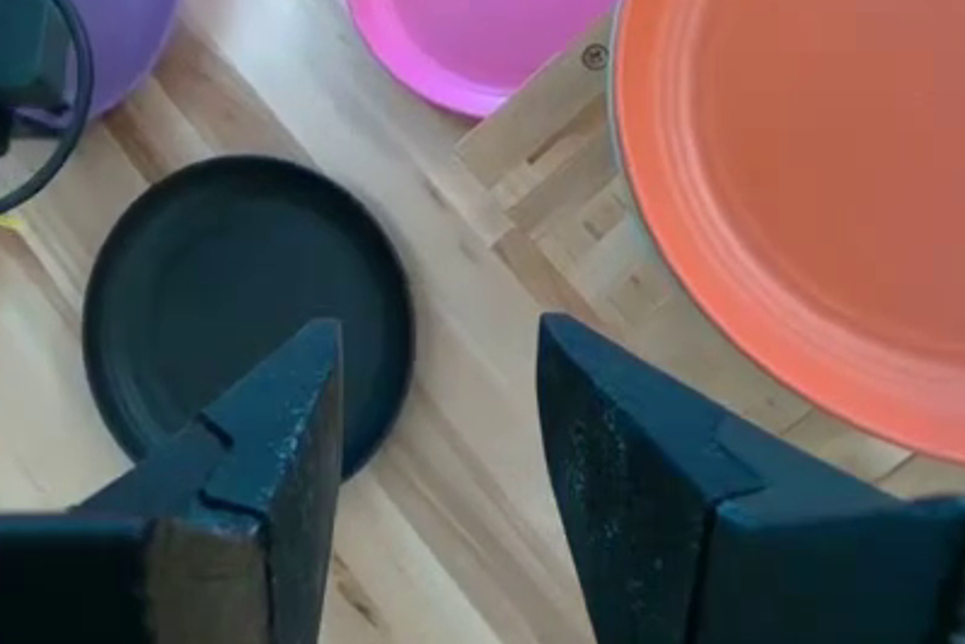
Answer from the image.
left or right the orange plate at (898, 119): right
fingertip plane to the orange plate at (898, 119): 10.8 centimetres
